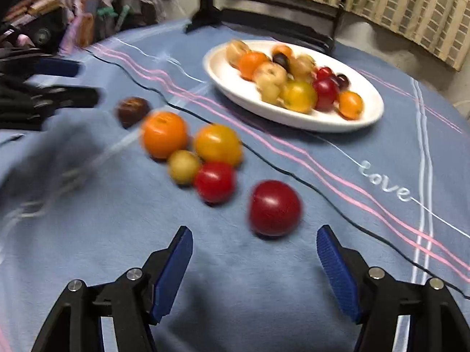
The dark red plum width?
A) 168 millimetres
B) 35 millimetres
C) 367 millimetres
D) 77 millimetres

B)

